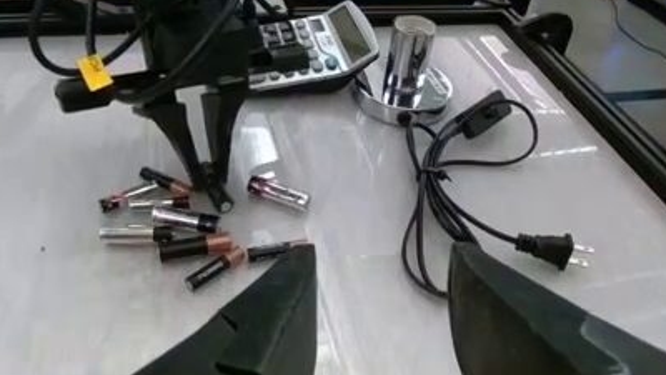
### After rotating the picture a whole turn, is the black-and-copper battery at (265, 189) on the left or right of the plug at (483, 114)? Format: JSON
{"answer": "left"}

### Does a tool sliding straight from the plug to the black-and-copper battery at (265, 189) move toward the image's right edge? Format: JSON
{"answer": "no"}

